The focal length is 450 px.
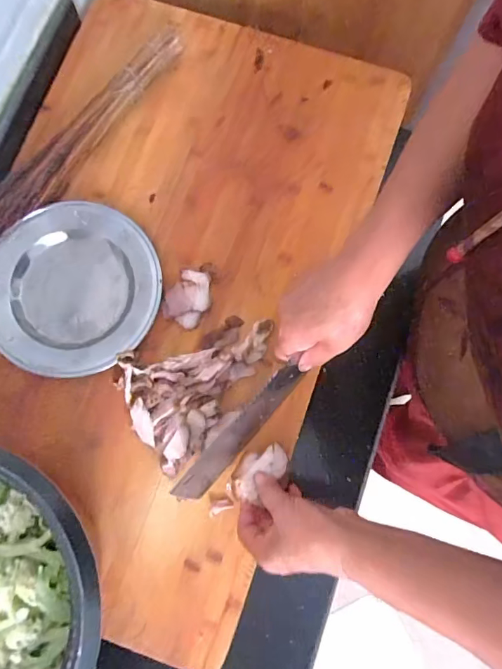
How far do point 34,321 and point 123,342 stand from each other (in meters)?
0.118

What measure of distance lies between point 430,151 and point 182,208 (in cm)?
30.8

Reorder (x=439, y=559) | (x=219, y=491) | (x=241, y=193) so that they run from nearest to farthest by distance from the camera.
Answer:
1. (x=439, y=559)
2. (x=219, y=491)
3. (x=241, y=193)

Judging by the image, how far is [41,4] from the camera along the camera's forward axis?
58.0 centimetres

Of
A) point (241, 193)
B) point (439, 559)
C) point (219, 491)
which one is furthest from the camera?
point (241, 193)

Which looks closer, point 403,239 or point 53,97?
point 403,239

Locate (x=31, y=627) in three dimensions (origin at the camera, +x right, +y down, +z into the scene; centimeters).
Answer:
(-18.4, 24.6, 36.5)

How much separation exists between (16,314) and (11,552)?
0.265 meters

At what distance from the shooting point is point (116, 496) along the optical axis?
49.5 centimetres

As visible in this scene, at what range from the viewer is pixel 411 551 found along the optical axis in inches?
13.85

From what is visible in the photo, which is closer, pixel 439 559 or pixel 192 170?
pixel 439 559

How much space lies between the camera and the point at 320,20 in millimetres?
679

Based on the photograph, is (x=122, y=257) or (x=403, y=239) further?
(x=122, y=257)

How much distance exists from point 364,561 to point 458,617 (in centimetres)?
7.0

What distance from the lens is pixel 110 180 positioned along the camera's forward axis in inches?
22.27

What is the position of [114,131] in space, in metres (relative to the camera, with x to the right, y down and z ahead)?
(-0.174, -0.259, 0.568)

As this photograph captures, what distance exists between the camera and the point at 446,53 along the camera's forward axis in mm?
689

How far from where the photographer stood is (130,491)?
0.497 meters

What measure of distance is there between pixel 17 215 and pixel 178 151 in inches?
8.50

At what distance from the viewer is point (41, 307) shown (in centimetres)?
53.5

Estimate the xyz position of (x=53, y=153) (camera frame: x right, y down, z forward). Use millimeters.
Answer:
(-250, -229, 559)

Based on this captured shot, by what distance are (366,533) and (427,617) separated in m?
0.070

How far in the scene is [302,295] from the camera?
39.9 cm
